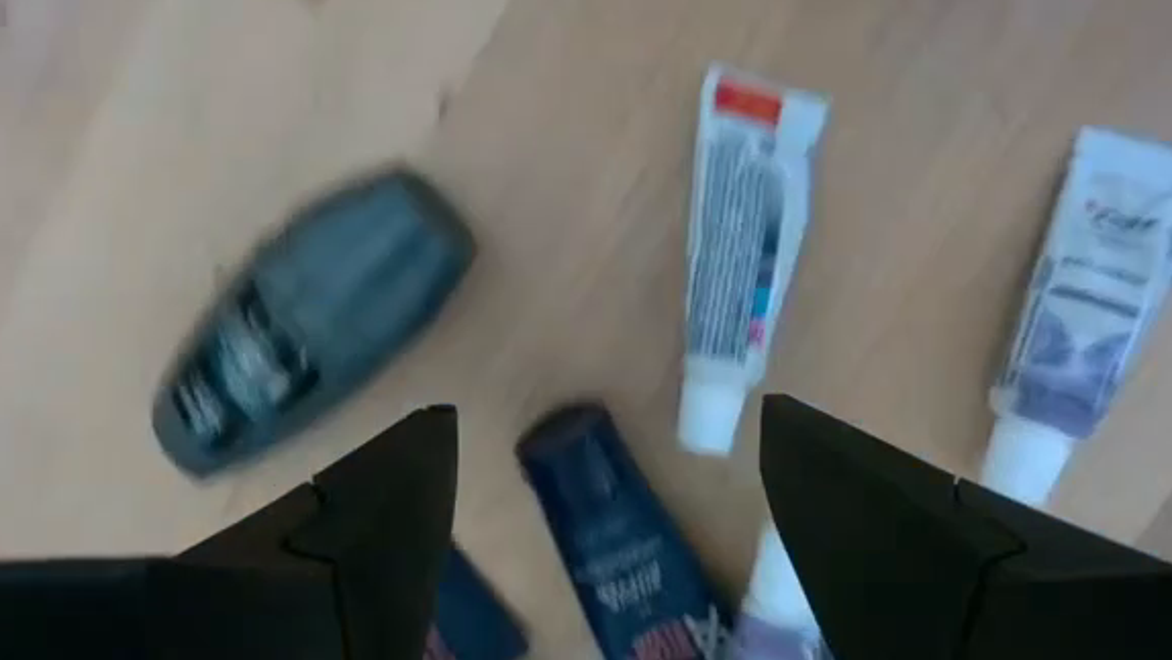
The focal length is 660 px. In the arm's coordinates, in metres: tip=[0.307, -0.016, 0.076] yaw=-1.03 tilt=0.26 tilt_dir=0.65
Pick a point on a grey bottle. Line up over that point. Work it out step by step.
Grey bottle: at (307, 319)
Going straight down, the gripper lands at: (586, 340)
Error right in the image ≈ -0.070 m
Error up in the image ≈ 0.010 m
Image right, in the arm's axes = (cos(yaw), sin(yaw)) = (cos(-1.03), sin(-1.03)) = (0.515, -0.857)
Image up, in the arm's axes = (-sin(yaw), cos(yaw)) = (0.857, 0.515)
Move = error right × image right + error up × image up = -0.070 × (0.515, -0.857) + 0.010 × (0.857, 0.515) = (-0.027, 0.065) m
Target = tip + move = (0.307, -0.016) + (-0.027, 0.065) = (0.280, 0.049) m
Length of the move = √((-0.027)² + 0.065²) = 0.070 m
Lined up before the move (within 0.02 m)? 0.070 ≥ 0.02, so no
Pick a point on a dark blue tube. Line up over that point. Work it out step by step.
Dark blue tube: at (613, 536)
Going straight down, the gripper lands at: (586, 340)
Error right in the image ≈ 0.006 m
Error up in the image ≈ -0.050 m
Image right, in the arm's axes = (cos(yaw), sin(yaw)) = (cos(-1.03), sin(-1.03)) = (0.515, -0.857)
Image up, in the arm's axes = (-sin(yaw), cos(yaw)) = (0.857, 0.515)
Move = error right × image right + error up × image up = 0.006 × (0.515, -0.857) + (-0.050) × (0.857, 0.515) = (-0.040, -0.031) m
Target = tip + move = (0.307, -0.016) + (-0.040, -0.031) = (0.267, -0.047) m
Length of the move = √((-0.040)² + (-0.031)²) = 0.051 m
Lined up before the move (within 0.02 m)? 0.051 ≥ 0.02, so no
